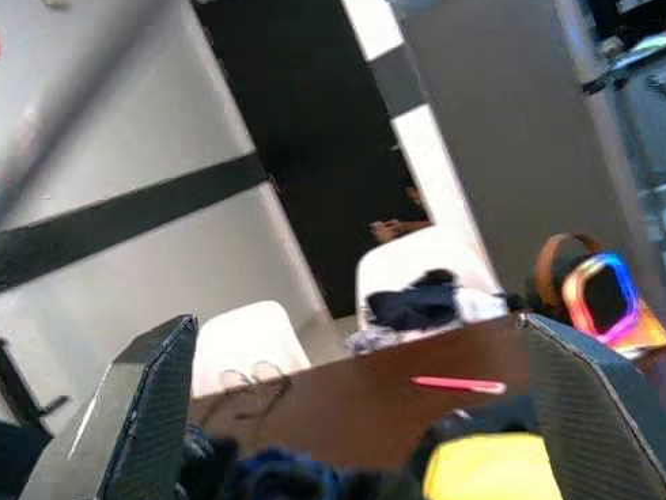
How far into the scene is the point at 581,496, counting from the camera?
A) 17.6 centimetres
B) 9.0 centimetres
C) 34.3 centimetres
B
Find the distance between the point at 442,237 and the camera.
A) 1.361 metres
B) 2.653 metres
A
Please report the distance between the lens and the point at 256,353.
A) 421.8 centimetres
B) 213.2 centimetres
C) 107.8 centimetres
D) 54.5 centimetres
C
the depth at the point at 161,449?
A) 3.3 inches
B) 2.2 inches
A
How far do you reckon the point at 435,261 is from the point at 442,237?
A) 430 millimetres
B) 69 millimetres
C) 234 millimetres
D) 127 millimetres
B
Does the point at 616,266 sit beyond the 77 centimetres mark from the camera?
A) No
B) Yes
A
